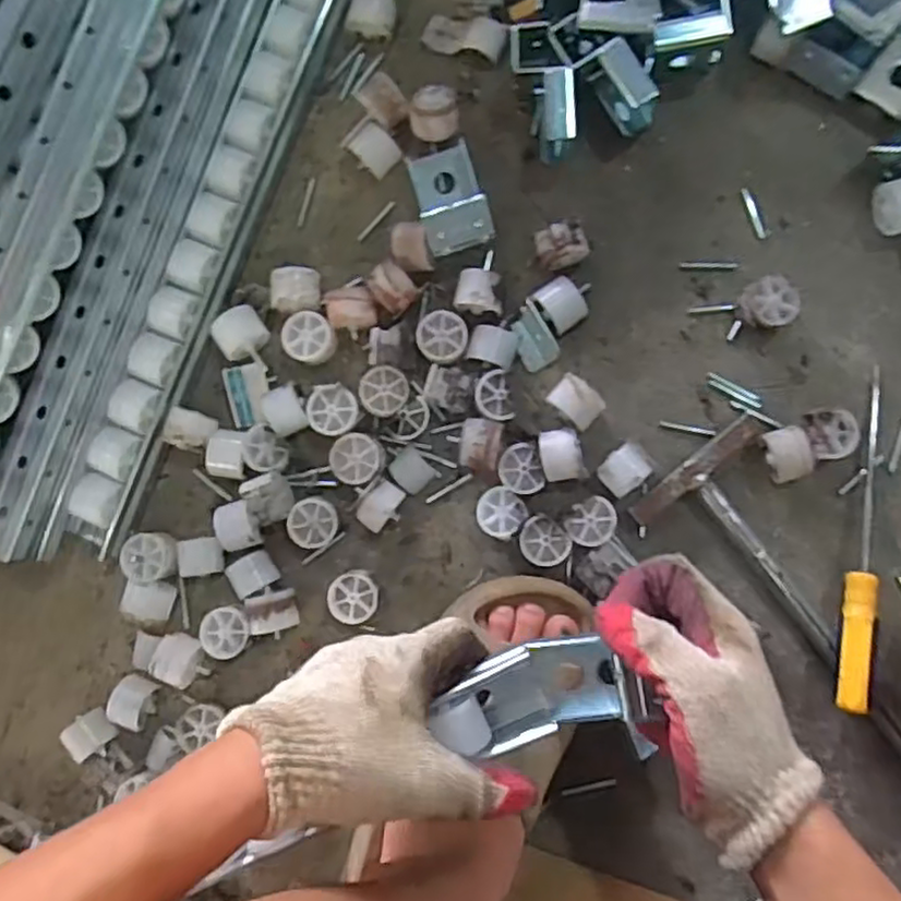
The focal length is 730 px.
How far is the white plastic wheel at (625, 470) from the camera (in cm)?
49.8
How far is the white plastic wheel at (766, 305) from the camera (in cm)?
49.9
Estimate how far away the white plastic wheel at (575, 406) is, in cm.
50.5
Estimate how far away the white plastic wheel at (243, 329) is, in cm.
53.2
